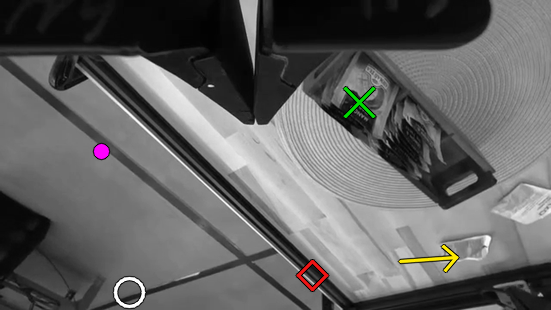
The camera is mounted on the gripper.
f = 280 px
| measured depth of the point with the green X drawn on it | 27.4cm. |
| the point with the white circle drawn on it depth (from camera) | 264.4cm. |
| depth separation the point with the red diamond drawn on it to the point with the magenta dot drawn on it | 104.4cm. |
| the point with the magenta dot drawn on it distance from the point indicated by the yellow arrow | 177.6cm. |
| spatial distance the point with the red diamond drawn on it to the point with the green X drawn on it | 43.2cm. |
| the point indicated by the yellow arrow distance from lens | 49.9cm. |
